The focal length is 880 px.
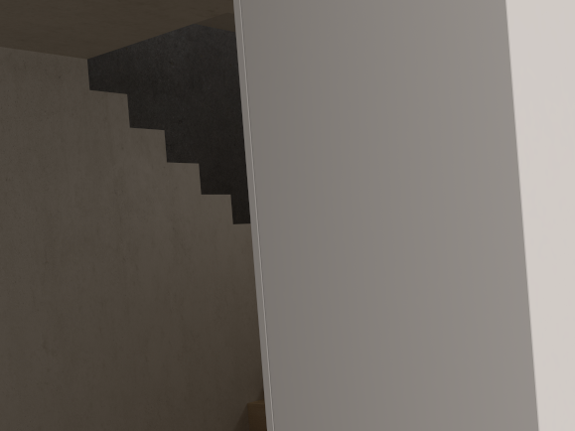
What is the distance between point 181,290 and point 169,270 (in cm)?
14

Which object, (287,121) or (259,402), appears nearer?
(287,121)

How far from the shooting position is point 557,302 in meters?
1.54

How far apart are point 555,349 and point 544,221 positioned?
22 cm

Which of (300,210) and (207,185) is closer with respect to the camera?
(300,210)

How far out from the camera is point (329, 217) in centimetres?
172

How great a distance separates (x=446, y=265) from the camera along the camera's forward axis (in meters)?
1.55

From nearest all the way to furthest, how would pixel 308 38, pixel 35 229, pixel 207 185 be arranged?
pixel 308 38 < pixel 35 229 < pixel 207 185

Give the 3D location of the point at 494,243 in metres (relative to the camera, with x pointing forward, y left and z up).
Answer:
(1.50, -0.35, -0.05)

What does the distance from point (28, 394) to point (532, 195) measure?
3.19m

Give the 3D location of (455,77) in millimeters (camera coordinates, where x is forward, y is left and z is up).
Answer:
(1539, -288, 236)

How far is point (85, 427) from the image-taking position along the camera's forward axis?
14.2 feet

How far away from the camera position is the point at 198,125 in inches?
247

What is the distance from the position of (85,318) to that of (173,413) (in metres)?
0.79

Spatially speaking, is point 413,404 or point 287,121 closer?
point 413,404

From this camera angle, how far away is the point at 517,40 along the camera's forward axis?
1499 mm

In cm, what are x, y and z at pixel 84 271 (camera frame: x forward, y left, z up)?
(442, 102, -28)

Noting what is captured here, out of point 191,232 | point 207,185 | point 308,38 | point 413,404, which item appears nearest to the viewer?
point 413,404

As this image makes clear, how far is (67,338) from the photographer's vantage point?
4.30 metres

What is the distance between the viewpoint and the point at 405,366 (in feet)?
5.28

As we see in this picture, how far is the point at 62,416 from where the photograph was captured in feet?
13.9

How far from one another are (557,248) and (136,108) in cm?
460

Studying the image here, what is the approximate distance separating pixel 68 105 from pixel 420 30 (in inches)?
124
